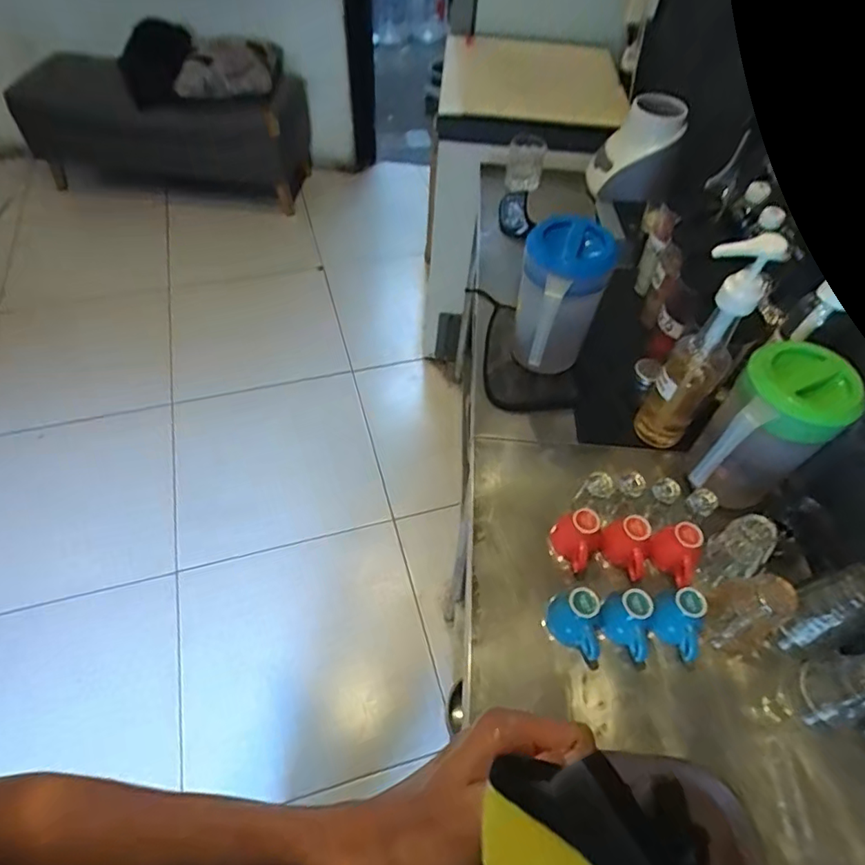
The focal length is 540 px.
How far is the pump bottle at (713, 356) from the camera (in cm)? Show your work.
Edge pixels: (763, 233), (652, 448)
Actual size ≈ 32.1 cm
Apparent size = √((763 - 652)² + (448 - 233)²) = 242 px
Depth = focal length × actual size / apparent size = 540 × 32.1 / 242 = 71.6 cm
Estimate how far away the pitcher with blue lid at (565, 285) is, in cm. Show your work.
Edge pixels: (573, 214), (550, 375)
Actual size ≈ 24.7 cm
Apparent size = √((573 - 550)² + (375 - 214)²) = 163 px
Depth = focal length × actual size / apparent size = 540 × 24.7 / 163 = 81.8 cm
